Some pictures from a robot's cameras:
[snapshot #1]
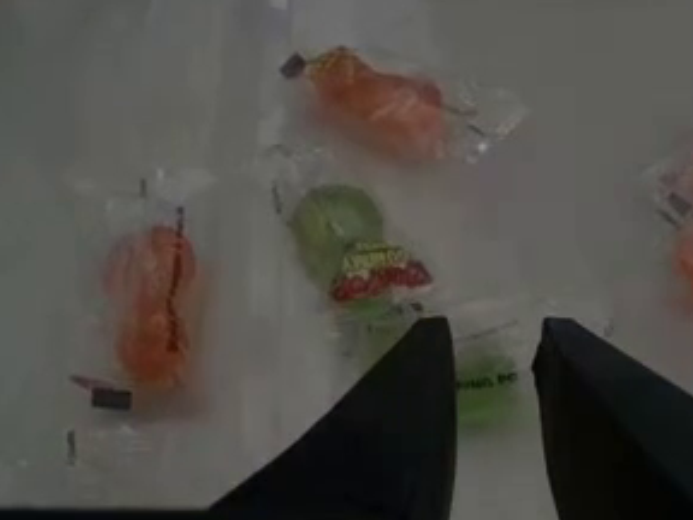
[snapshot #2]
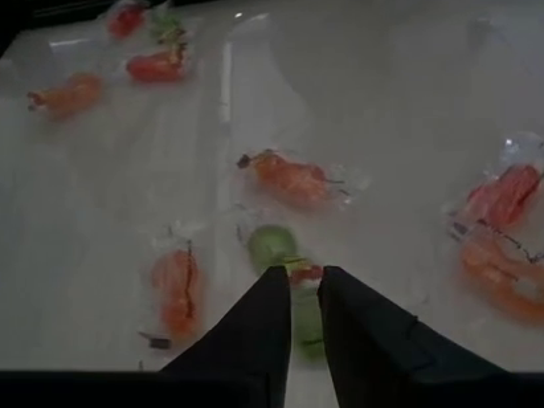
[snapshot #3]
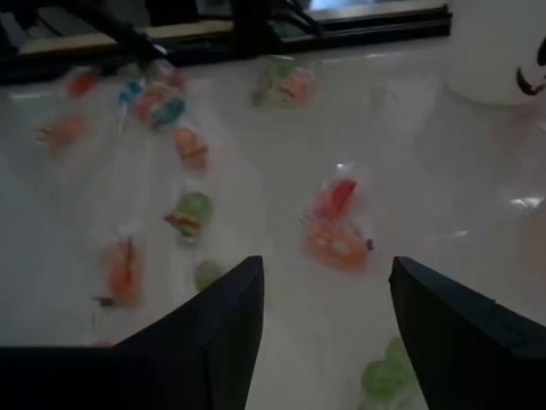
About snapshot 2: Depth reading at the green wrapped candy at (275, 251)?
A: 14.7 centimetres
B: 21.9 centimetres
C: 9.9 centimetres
B
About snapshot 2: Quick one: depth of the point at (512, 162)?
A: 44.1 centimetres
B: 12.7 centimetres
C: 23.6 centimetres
C
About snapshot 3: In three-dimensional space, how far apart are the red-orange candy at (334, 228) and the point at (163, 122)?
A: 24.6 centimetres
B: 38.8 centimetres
A
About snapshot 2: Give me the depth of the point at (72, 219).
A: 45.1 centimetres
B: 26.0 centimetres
B
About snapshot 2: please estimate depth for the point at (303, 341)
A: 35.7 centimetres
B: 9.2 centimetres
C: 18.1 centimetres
C
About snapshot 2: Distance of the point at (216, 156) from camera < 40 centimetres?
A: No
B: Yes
B
